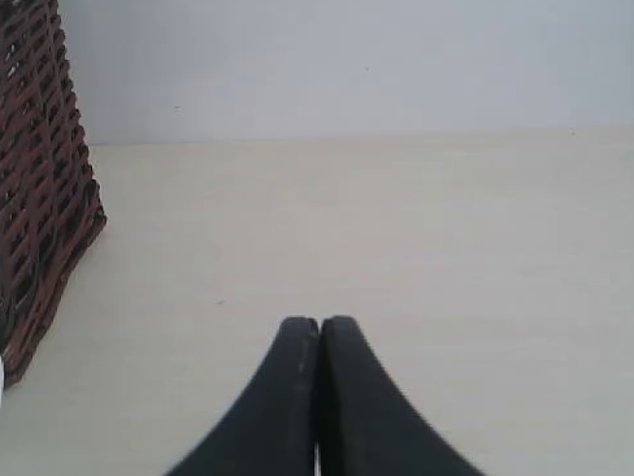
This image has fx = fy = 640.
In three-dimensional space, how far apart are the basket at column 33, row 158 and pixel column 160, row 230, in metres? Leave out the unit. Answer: 0.154
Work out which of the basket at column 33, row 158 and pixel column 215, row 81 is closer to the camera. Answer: basket at column 33, row 158
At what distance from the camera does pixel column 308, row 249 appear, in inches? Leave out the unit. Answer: 21.0
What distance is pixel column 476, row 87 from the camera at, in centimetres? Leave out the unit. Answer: 70.6
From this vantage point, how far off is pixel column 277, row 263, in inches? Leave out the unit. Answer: 20.3
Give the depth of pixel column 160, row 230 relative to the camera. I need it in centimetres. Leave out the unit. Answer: 56.4
